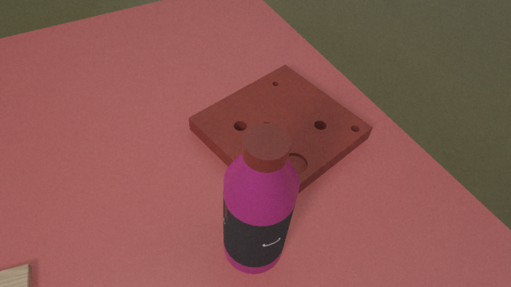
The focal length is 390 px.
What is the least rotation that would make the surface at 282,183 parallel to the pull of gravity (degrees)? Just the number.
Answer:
25
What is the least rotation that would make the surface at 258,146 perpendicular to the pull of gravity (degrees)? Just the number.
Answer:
0
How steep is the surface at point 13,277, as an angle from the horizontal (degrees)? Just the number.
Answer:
0
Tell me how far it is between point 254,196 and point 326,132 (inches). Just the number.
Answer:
8
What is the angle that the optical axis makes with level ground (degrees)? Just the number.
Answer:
50
